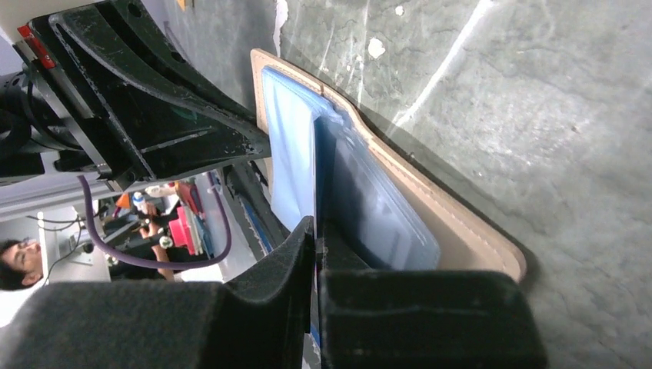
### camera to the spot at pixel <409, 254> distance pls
110 millimeters

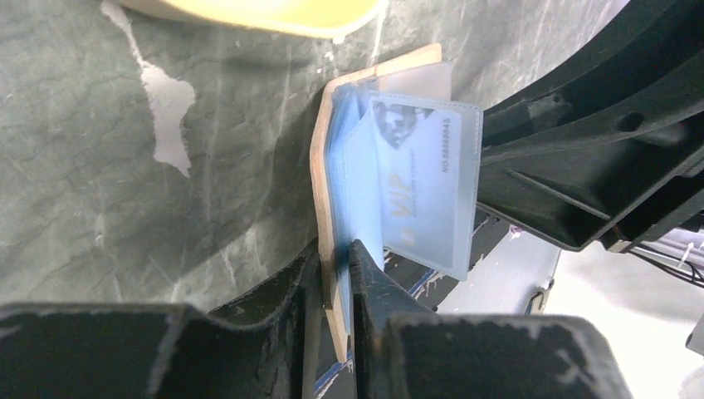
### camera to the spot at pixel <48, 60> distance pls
94 millimeters

